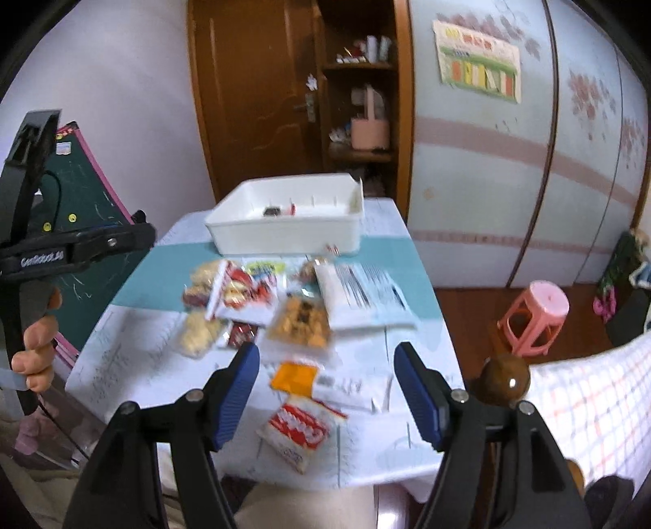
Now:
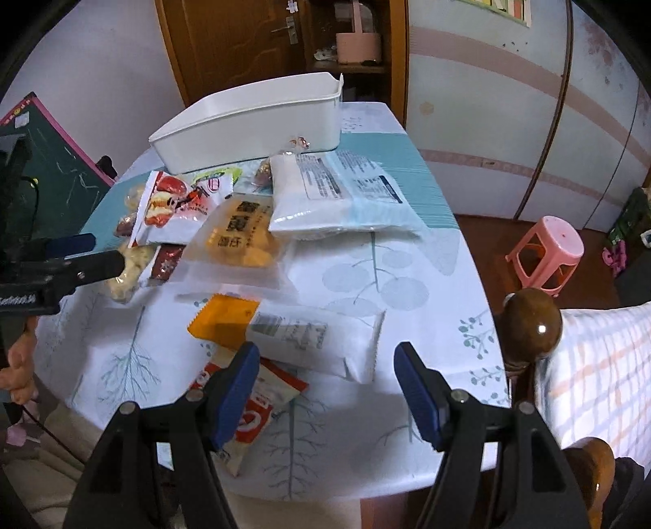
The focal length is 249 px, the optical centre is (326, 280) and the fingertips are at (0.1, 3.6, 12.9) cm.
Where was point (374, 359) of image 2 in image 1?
[389, 399]
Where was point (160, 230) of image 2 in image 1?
[237, 312]
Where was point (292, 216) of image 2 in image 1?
[342, 319]
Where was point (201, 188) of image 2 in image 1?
[264, 283]
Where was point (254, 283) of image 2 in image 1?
[315, 356]
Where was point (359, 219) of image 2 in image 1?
[379, 319]
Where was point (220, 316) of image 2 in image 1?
[292, 376]
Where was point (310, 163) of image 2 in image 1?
[346, 276]
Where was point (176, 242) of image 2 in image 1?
[247, 322]
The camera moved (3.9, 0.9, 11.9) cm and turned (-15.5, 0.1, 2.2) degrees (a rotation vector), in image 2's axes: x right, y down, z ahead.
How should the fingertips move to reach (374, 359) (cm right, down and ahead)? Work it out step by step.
Match in image 1: (389, 399)
Lens distortion: too large to triangulate
Depth ≈ 14.1 cm
Right of the camera ≈ 2.9 cm
Down from the camera ≈ 4.7 cm
Offset = (right, down, depth) − fingertips = (2.9, 4.7, 14.1) − (0.1, 3.6, 12.9) = (2.8, 1.1, 1.2) cm
Between the fingers? maybe
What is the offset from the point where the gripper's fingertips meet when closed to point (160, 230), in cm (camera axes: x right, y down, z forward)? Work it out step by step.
Match in image 1: (237, 312)
Lens distortion: too large to triangulate
Depth ≈ 19.5 cm
Right of the camera ≈ -15.8 cm
Down from the camera ≈ -4.7 cm
Offset = (right, down, depth) − fingertips = (-15.8, -4.7, 19.5) − (0.1, 3.6, 12.9) = (-15.9, -8.3, 6.6) cm
Between the fingers? no
